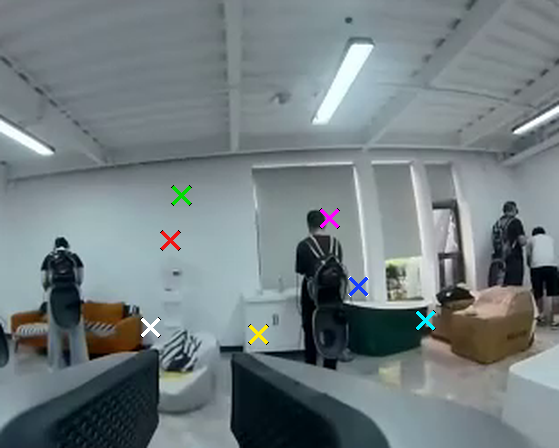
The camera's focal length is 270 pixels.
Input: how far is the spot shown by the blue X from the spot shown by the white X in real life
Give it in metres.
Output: about 2.87 m
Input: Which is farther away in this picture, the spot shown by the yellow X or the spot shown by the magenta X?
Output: the spot shown by the magenta X
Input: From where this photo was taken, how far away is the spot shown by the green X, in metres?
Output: about 3.49 m
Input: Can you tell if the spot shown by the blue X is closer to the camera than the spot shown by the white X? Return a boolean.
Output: false
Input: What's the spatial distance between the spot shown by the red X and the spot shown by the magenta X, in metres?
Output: about 2.20 m
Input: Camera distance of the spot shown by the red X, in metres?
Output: about 3.37 m
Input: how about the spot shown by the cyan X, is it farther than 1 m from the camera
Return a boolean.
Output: true
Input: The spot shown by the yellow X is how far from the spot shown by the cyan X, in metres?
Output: about 2.07 m
